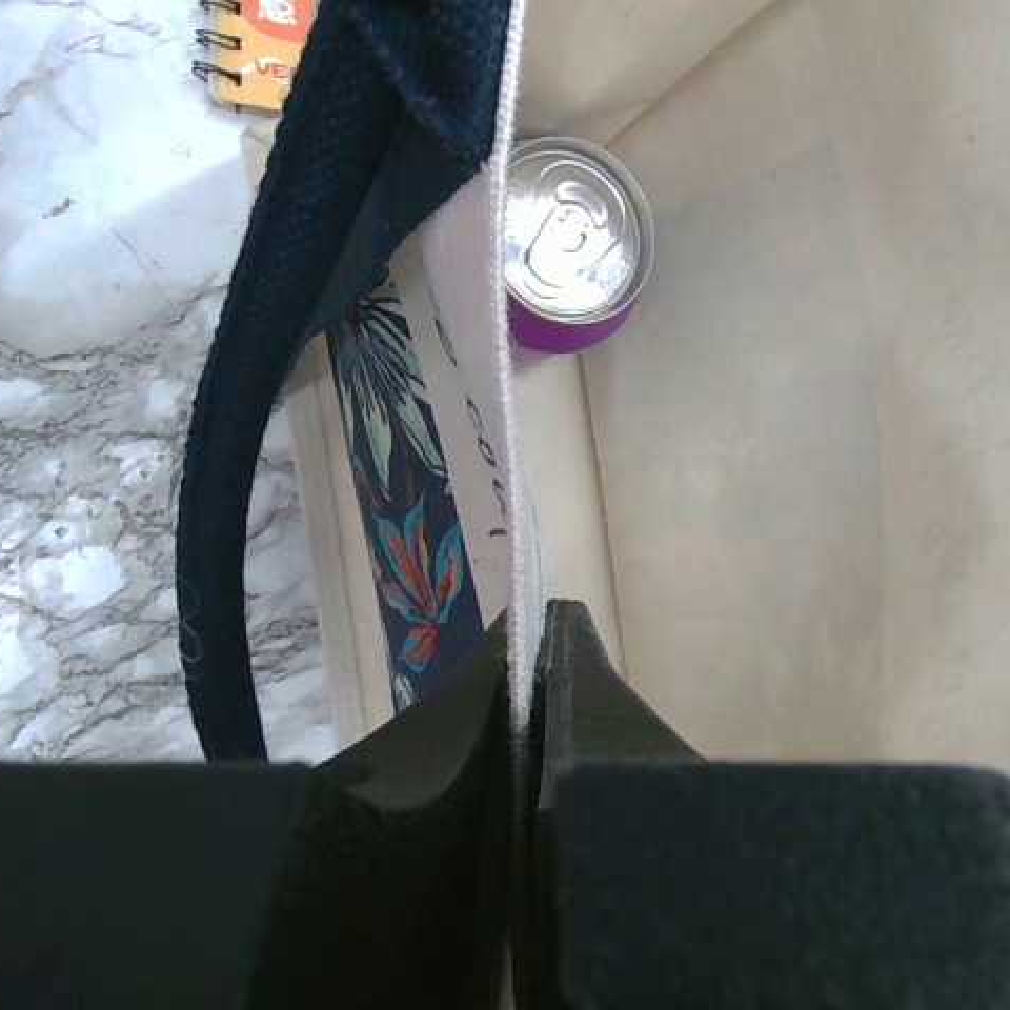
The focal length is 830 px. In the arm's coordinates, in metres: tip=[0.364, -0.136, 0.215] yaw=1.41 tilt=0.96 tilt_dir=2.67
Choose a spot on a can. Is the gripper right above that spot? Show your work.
Can: pixel (577, 211)
Going straight down, the gripper lands at: (370, 576)
Gap right in the picture ≈ 0.042 m
Gap up in the picture ≈ 0.110 m
Picture right, in the arm's axes = (cos(yaw), sin(yaw)) = (cos(1.41), sin(1.41)) = (0.160, 0.987)
Picture up, in the arm's axes = (-sin(yaw), cos(yaw)) = (-0.987, 0.160)
Move = gap right × picture right + gap up × picture up = 0.042 × (0.160, 0.987) + 0.110 × (-0.987, 0.160) = (-0.102, 0.059) m
Target = tip + move = (0.364, -0.136) + (-0.102, 0.059) = (0.262, -0.077) m
Distance to move = √((-0.102)² + 0.059²) = 0.118 m
Lined up (within 0.02 m)? 0.118 ≥ 0.02, so no
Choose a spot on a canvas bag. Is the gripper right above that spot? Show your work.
Canvas bag: pixel (872, 409)
Going straight down, the gripper lands at: (370, 576)
Gap right in the picture ≈ 0.136 m
Gap up in the picture ≈ 0.054 m
Picture right, in the arm's axes = (cos(yaw), sin(yaw)) = (cos(1.41), sin(1.41)) = (0.160, 0.987)
Picture up, in the arm's axes = (-sin(yaw), cos(yaw)) = (-0.987, 0.160)
Move = gap right × picture right + gap up × picture up = 0.136 × (0.160, 0.987) + 0.054 × (-0.987, 0.160) = (-0.032, 0.143) m
Target = tip + move = (0.364, -0.136) + (-0.032, 0.143) = (0.332, 0.007) m
Distance to move = √((-0.032)² + 0.143²) = 0.147 m
Lined up (within 0.02 m)? 0.147 ≥ 0.02, so no
